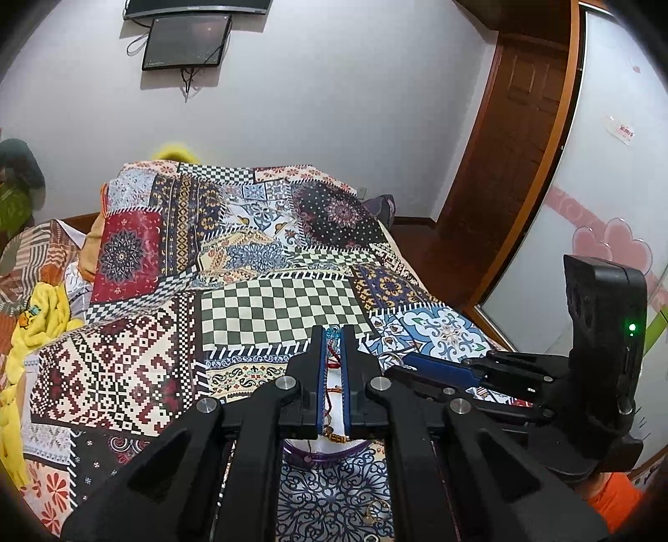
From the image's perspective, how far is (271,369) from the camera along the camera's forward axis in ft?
0.768

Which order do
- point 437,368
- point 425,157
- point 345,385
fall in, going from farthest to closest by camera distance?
point 425,157 → point 437,368 → point 345,385

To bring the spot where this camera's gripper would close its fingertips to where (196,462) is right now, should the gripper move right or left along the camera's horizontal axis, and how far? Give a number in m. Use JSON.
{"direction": "left", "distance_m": 0.034}

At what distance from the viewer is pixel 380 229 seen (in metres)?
0.742

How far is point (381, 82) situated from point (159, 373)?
171.1cm

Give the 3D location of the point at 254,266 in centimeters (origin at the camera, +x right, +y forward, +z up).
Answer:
(-13.1, 40.5, 0.4)

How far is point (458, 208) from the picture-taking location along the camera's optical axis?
1921 millimetres

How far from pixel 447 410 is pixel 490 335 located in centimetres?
136.4

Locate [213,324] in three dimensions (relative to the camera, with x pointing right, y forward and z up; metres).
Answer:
(-0.129, 0.246, -0.059)

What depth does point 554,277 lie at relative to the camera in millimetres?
836

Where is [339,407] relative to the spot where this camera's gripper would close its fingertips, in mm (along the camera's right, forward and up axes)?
(4, 69, -86)

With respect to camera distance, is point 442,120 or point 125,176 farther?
point 442,120

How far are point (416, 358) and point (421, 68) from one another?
185.9 centimetres

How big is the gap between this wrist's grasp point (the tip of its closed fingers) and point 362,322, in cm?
20.5

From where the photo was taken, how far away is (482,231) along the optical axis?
1.720 metres

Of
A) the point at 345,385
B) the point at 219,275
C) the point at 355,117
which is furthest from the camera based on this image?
the point at 355,117

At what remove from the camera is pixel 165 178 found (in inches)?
19.75

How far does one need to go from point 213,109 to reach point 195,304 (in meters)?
1.219

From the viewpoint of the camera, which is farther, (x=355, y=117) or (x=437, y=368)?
(x=355, y=117)

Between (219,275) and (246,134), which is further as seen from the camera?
(246,134)

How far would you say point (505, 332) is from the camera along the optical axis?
1081 mm

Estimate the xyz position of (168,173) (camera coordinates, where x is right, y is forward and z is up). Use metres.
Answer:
(-0.449, 0.548, 0.256)

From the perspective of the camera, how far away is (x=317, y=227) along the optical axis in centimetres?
65.7

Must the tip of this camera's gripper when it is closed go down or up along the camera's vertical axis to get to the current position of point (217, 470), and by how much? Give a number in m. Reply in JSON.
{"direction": "down", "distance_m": 0.021}

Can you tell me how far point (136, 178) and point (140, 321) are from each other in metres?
0.435

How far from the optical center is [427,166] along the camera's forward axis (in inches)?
73.00

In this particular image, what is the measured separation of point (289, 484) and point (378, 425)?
14.6 centimetres
